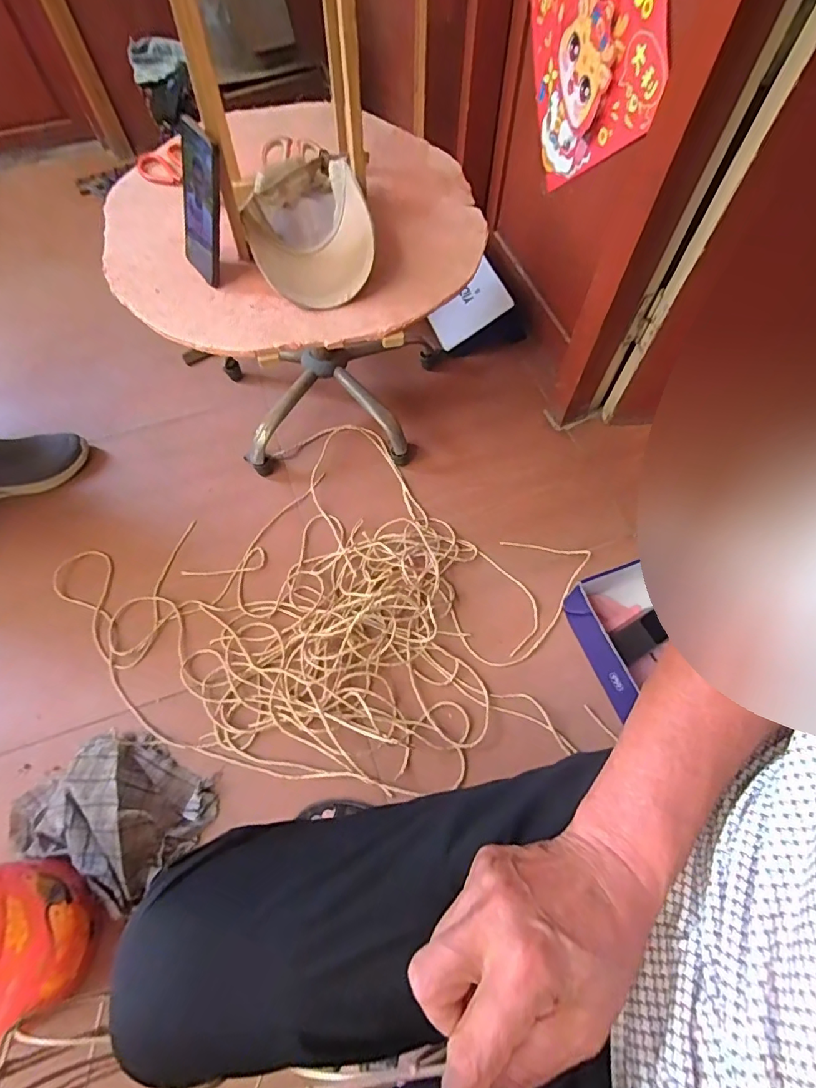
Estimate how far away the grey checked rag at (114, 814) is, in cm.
72.6
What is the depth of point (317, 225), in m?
0.62
